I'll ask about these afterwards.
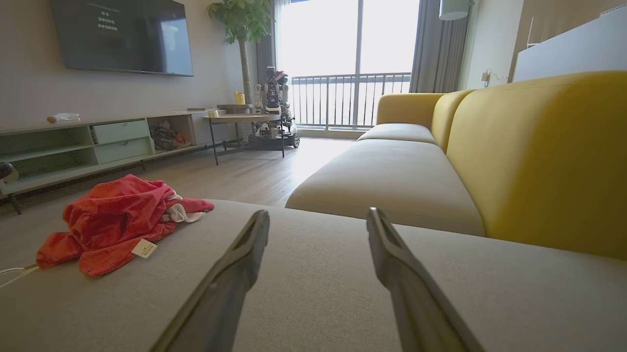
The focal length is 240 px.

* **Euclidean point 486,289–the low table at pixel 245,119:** 8.3 ft
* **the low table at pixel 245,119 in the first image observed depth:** 8.2 ft
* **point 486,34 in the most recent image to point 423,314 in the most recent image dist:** 9.7 ft
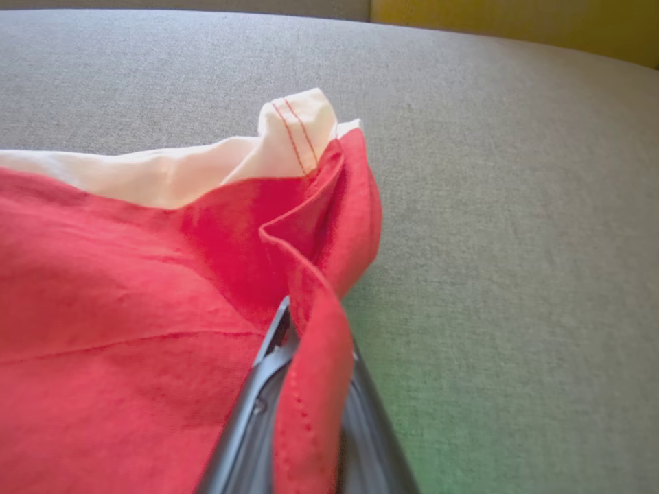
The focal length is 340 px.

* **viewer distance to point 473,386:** 0.4 ft
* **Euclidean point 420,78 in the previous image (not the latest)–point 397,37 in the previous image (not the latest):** 2.4 ft
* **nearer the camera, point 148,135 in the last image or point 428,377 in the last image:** point 428,377 in the last image
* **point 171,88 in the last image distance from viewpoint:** 0.7 ft
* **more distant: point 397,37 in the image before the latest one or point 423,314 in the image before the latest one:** point 397,37 in the image before the latest one
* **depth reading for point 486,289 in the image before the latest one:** 1.0 ft
